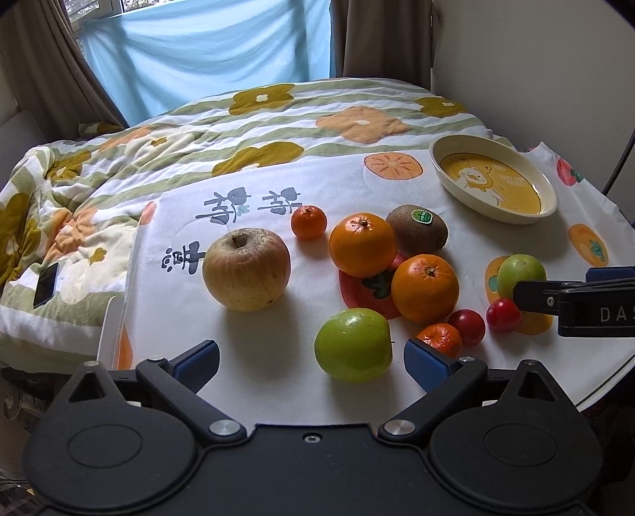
<question>camera to the spot at [367, 312] distance pls
(in cm) Answer in JSON.</question>
<answer>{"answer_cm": 20.4}</answer>
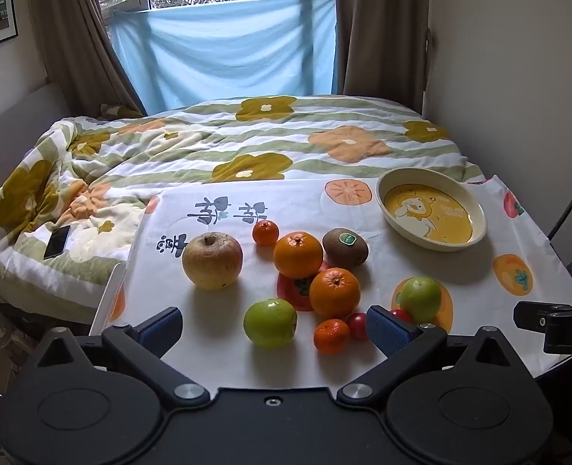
<question>camera to the spot at [270, 97] distance pls
(in cm) Answer in JSON.</question>
<answer>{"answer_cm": 130.5}</answer>
